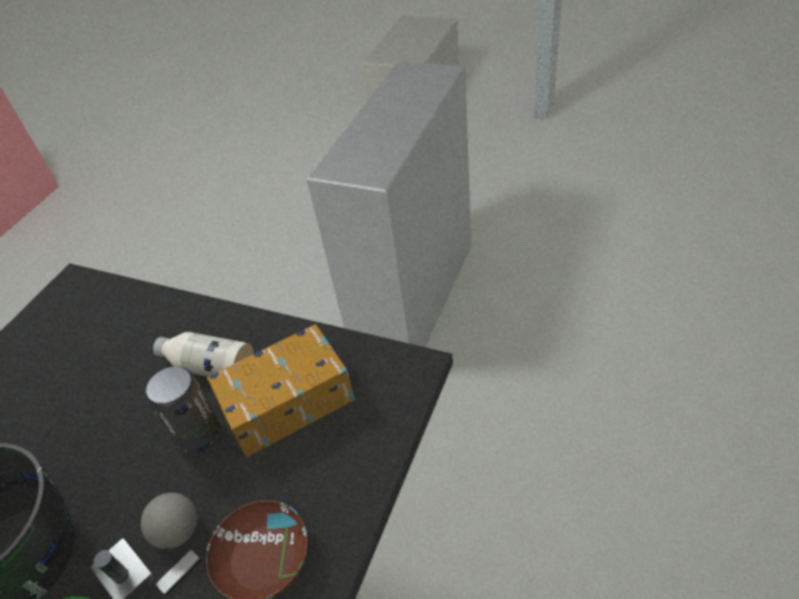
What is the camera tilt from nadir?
44°
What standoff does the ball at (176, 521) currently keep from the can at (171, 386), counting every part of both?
3 inches
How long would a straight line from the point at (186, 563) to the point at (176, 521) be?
2 inches
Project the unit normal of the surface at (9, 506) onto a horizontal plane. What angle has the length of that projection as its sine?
74°
